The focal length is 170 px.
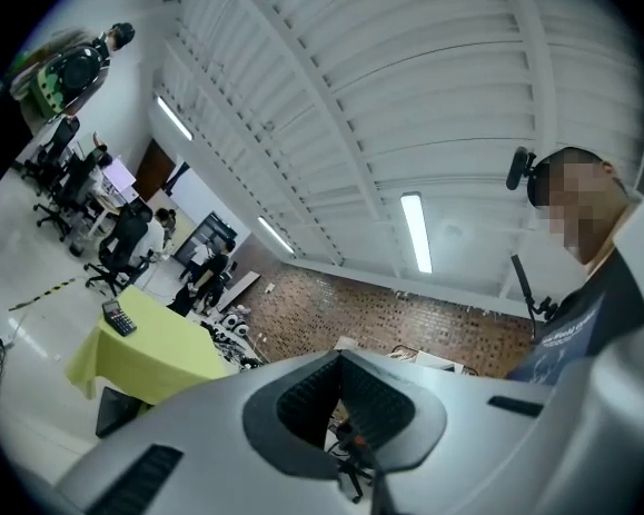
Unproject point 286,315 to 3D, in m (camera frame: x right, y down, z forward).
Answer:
(-0.819, 1.306, 3.664)

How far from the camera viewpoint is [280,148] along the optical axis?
2.184 m

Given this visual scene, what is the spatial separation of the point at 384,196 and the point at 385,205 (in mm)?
136

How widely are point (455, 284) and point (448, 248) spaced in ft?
2.252

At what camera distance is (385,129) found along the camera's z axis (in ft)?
4.267

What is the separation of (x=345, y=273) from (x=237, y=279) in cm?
458.4

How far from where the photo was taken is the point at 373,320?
2.531 meters

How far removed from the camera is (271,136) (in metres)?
2.058

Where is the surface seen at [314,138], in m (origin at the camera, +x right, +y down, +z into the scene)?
(-0.114, -1.433, 1.799)

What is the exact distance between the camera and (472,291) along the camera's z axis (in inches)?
75.25

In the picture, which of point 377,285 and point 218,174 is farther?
point 218,174

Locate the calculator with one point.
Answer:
[118, 317]

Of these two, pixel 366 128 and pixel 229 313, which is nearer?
pixel 366 128

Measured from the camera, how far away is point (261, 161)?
2391 millimetres

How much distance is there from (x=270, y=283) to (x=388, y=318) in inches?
137.66

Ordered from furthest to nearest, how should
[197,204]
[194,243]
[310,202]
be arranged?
[194,243]
[197,204]
[310,202]

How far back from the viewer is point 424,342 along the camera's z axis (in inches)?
74.83

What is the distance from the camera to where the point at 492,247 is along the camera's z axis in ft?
4.730
